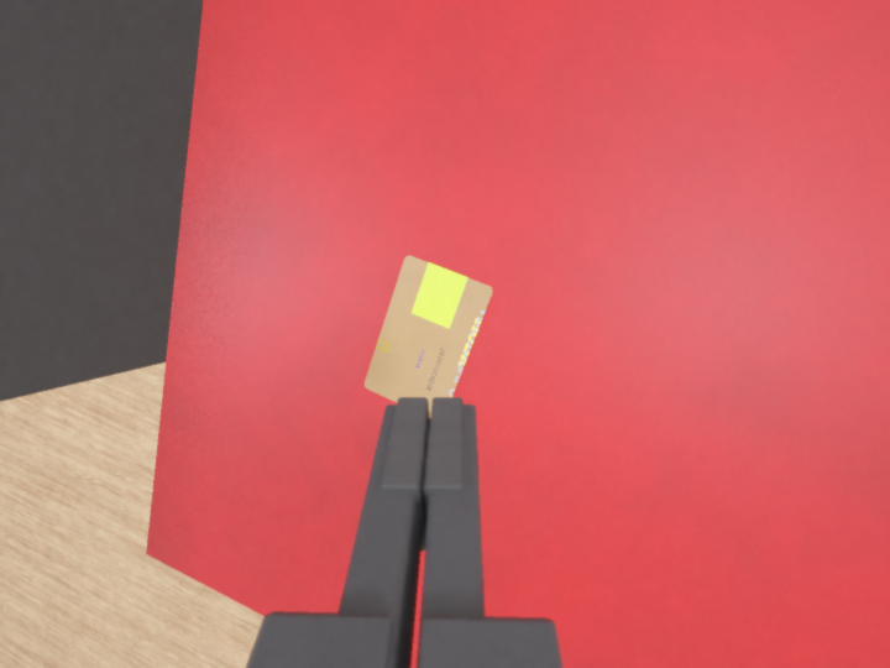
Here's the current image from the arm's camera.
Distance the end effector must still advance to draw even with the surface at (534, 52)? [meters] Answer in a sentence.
Counting only the direction the gripper points, the surface at (534, 52) is ahead of the jaw tips by 0.155 meters.

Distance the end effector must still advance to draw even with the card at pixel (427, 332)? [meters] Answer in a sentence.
Counting only the direction the gripper points, the card at pixel (427, 332) is ahead of the jaw tips by 0.108 meters.

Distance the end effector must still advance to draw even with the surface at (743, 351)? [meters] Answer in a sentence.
Counting only the direction the gripper points, the surface at (743, 351) is ahead of the jaw tips by 0.076 meters.

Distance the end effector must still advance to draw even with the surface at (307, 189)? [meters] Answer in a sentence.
Counting only the direction the gripper points, the surface at (307, 189) is ahead of the jaw tips by 0.157 meters.

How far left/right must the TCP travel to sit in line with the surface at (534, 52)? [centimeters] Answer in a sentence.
The lateral offset of the surface at (534, 52) from the gripper fingertips is 4.2 centimeters to the right.

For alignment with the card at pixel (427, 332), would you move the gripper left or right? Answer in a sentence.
To line up with the card at pixel (427, 332), the gripper must shift left.

